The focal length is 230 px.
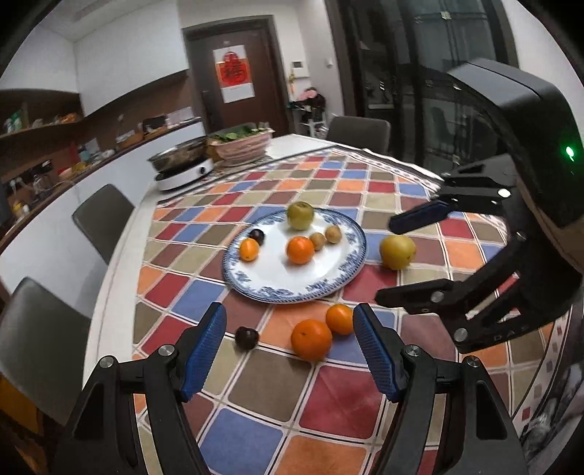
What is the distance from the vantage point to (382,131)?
724 millimetres

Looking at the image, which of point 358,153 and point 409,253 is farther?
point 358,153

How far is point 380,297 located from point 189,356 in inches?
4.58

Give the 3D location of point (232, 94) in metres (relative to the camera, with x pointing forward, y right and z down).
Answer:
(1.917, -0.607, -1.634)

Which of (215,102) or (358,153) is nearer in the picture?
(358,153)

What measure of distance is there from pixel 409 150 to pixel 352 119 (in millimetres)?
922

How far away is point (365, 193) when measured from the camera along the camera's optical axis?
18.24 inches

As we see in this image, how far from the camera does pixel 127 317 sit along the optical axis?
0.282 metres

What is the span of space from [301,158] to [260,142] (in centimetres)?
17.1

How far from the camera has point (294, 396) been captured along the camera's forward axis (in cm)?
17.7

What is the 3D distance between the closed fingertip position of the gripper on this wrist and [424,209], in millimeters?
123

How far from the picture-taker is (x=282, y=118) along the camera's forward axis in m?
2.264

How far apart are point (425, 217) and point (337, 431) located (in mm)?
193

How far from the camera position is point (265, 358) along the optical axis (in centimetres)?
21.5

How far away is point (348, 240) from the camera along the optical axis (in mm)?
331

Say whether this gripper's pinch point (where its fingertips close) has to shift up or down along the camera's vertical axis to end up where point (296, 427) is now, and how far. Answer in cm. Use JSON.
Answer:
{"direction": "down", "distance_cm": 12.3}

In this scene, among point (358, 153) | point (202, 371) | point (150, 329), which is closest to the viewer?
point (202, 371)

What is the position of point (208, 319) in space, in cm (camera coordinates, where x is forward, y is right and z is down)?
(9.3, -3.7, 3.2)

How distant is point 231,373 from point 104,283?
385 millimetres

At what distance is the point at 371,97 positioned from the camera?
72.63 inches

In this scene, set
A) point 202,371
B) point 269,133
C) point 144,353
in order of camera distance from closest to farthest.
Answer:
point 202,371 < point 144,353 < point 269,133

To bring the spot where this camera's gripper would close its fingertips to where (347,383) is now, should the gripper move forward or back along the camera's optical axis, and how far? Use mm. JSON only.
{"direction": "forward", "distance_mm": 48}

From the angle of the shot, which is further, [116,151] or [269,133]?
[116,151]

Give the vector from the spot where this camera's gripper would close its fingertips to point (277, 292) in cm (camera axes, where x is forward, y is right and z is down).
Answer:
(14.2, -1.5, 1.9)

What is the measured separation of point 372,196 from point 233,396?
43.6 centimetres

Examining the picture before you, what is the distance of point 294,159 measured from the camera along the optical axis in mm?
757

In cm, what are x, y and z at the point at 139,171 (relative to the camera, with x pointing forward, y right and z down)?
(154.2, -129.1, -66.6)
